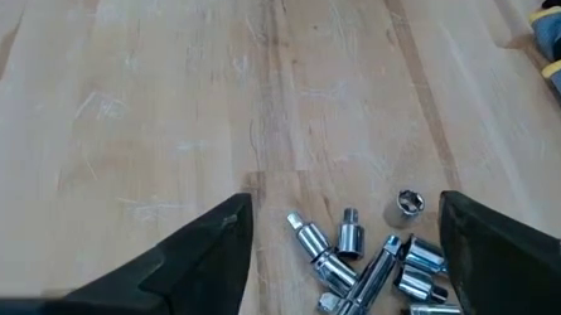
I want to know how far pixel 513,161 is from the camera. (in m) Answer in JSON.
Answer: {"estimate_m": 0.266}
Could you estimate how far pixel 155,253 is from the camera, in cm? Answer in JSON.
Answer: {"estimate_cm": 7.3}
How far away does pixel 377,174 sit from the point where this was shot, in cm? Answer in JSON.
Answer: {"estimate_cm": 24.8}
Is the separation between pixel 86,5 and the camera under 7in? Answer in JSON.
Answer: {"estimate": false}
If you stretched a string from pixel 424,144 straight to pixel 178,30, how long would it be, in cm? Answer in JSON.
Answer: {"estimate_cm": 18.5}
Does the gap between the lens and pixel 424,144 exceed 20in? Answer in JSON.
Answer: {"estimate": false}
